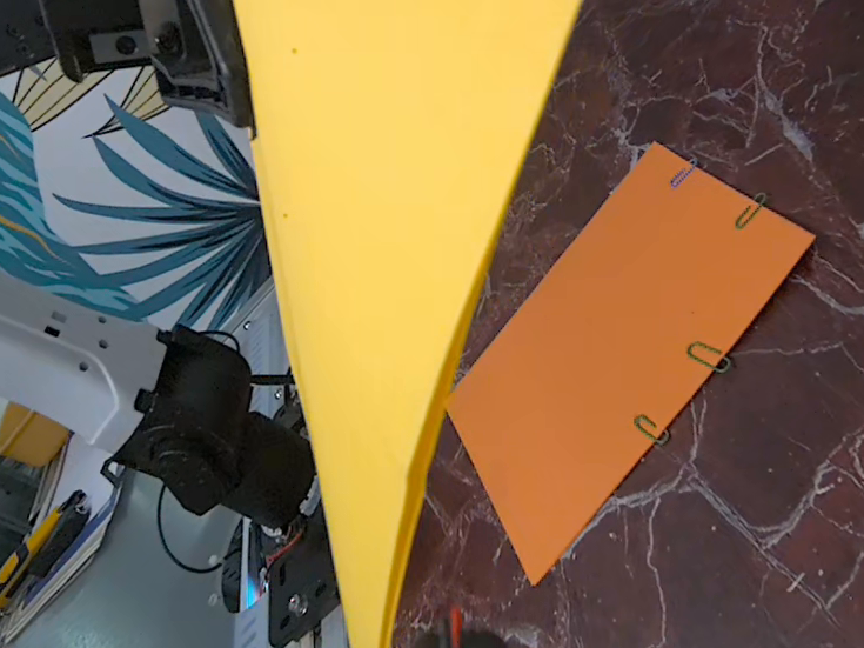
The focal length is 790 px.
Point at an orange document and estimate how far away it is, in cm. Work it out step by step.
Pixel: (678, 259)
Edges: (491, 497), (736, 192)
Size in the image = sqrt((736 - 491)**2 + (497 - 192)**2) = 391 px
Actual size ~ 20.9 cm
Distance = focal length * actual size / size in the image = 790 * 20.9 / 391 = 42.2 cm
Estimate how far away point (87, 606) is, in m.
0.759
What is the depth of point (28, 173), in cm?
75.5
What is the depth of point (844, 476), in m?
0.314
